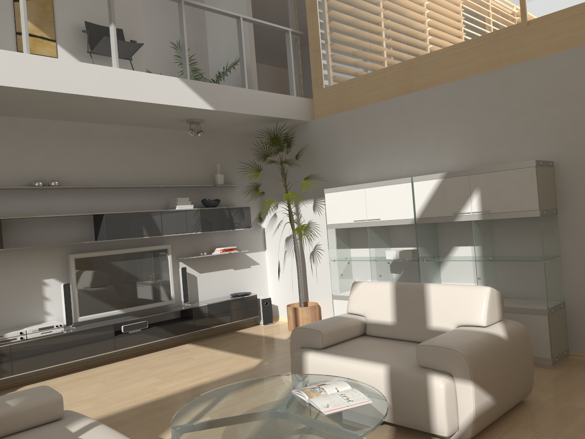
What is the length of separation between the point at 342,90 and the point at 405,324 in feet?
11.4

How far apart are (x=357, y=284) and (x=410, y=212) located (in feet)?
4.00

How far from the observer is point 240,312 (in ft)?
22.0

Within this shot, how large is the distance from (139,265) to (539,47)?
4.77 meters

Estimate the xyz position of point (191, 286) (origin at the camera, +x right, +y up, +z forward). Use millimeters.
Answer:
(-1308, -866, 6537)

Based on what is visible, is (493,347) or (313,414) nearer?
(313,414)

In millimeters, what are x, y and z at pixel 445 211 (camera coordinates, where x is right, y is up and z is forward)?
(1472, 74, 4880)

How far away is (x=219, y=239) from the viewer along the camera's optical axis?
6.88m

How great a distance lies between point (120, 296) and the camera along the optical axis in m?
5.78

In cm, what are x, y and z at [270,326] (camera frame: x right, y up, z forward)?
(-30, -146, 690)

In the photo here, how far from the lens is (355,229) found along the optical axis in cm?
621

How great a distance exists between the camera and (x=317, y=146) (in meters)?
6.58

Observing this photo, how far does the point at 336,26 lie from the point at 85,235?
3.94m

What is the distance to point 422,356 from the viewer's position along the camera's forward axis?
318cm

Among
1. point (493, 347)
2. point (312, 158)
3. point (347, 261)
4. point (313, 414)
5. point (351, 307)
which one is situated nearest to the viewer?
point (313, 414)

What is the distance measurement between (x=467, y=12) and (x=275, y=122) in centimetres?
258

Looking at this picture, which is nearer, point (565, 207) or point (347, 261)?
point (565, 207)

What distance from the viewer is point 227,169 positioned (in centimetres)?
705

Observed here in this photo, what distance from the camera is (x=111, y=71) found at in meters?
4.81

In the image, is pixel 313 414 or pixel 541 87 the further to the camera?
pixel 541 87

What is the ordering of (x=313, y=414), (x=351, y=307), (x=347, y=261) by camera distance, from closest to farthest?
(x=313, y=414), (x=351, y=307), (x=347, y=261)

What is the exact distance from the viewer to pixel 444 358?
307 centimetres

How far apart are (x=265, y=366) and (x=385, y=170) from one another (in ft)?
8.38
